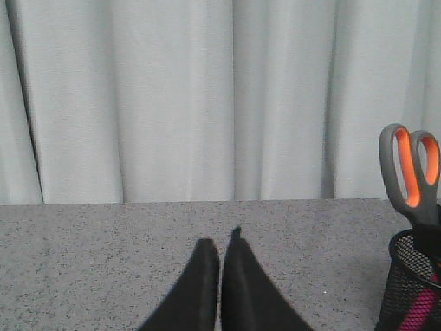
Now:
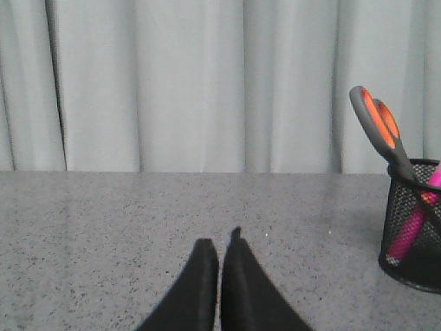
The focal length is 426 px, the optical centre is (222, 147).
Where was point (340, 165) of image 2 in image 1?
[333, 188]
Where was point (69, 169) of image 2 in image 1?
[46, 201]
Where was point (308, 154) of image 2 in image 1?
[301, 180]
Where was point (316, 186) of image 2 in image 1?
[309, 220]
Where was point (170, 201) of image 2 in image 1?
[154, 247]
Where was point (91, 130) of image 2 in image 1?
[68, 160]
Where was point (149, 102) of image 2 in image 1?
[131, 127]
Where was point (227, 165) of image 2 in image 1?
[215, 192]
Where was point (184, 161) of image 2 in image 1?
[169, 187]
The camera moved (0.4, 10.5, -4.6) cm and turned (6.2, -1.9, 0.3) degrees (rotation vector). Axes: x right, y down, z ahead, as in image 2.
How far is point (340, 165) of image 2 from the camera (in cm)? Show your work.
Same point in image 1: (333, 188)
Lens distortion: small
Without the rotation = (333, 188) rotated by (-6.2, 1.9, -0.3) degrees = (351, 235)
Disparity in y = 235 − 165 = 70 px
Pixels from centre = 235 − 147 = 88 px
Depth = (focal length × move down − pixels from centre × move ahead) / disparity = (426 × 10.5 − 88 × (-4.6)) / 70 = (4473 − (-404.8)) / 70 = 4877.8 / 70 = 69.7 cm
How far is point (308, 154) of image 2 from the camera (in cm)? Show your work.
Same point in image 1: (301, 180)
Lens distortion: small
Without the rotation = (301, 180) rotated by (-6.2, 1.9, -0.3) degrees = (317, 227)
Disparity in y = 227 − 154 = 73 px
Pixels from centre = 227 − 147 = 80 px
Depth = (focal length × move down − pixels from centre × move ahead) / disparity = (426 × 10.5 − 80 × (-4.6)) / 73 = (4473 − (-368)) / 73 = 4841 / 73 = 66.3 cm
